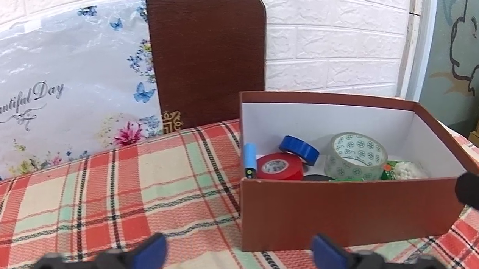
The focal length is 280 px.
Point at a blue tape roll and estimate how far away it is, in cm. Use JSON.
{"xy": [290, 144], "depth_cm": 36.7}
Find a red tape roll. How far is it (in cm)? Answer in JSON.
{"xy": [284, 166], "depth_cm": 35.3}
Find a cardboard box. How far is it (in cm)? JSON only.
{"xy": [282, 214], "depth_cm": 25.0}
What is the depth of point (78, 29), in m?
0.33
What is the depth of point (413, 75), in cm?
68.0
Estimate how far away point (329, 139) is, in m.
0.40
